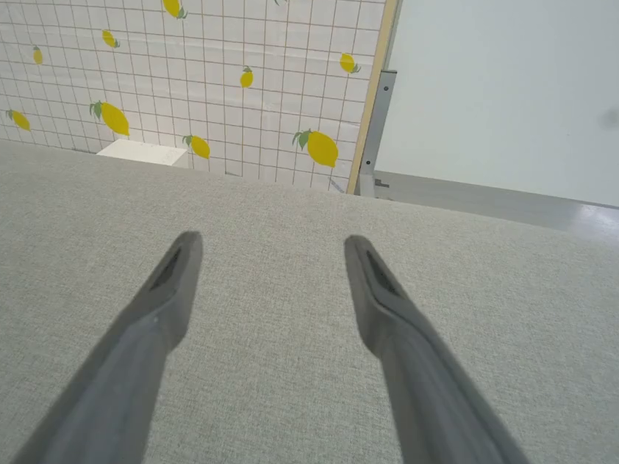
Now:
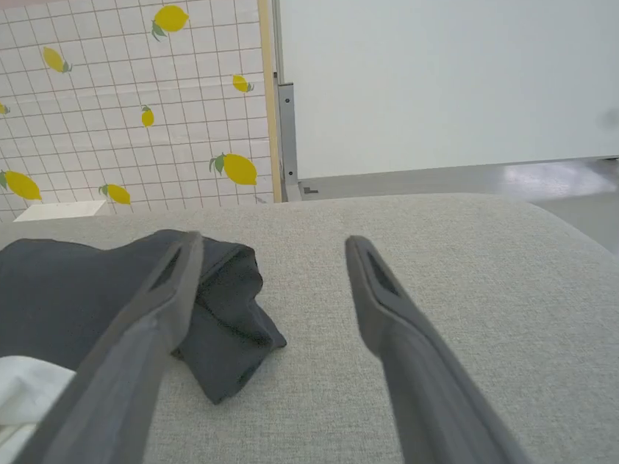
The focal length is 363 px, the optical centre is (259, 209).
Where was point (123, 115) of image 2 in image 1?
[223, 72]
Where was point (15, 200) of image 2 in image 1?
[105, 131]
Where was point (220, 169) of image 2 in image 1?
[302, 144]
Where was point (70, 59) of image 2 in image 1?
[187, 6]
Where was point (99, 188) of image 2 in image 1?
[184, 137]
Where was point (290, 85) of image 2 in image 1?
[393, 73]
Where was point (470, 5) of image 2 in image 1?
[612, 28]
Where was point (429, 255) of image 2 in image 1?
[540, 290]
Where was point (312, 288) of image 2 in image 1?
[424, 295]
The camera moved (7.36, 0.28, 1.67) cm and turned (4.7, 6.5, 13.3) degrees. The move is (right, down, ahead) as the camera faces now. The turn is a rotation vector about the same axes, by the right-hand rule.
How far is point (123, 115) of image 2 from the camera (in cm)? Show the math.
Same point in image 1: (223, 72)
Lens distortion: small
With the camera's turn undone = (223, 72) rotated by (-4.7, -6.5, -13.3) degrees = (155, 119)
Shift in x = 155 - 123 = 32 px
Pixels from centre = 155 - 259 = -104 px
Depth = (focal length * move right - pixels from centre * move ahead) / shift = (363 * 7.36 - (-104) * 1.67) / 32 = (2671.68 - (-173.68)) / 32 = 2845.36 / 32 = 88.9 cm
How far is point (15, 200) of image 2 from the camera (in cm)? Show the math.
Same point in image 1: (105, 131)
Lens distortion: small
With the camera's turn undone = (105, 131) rotated by (-4.7, -6.5, -13.3) degrees = (45, 202)
Shift in x = 45 - 15 = 30 px
Pixels from centre = 45 - 259 = -214 px
Depth = (focal length * move right - pixels from centre * move ahead) / shift = (363 * 7.36 - (-214) * 1.67) / 30 = (2671.68 - (-357.38)) / 30 = 3029.06 / 30 = 101.0 cm
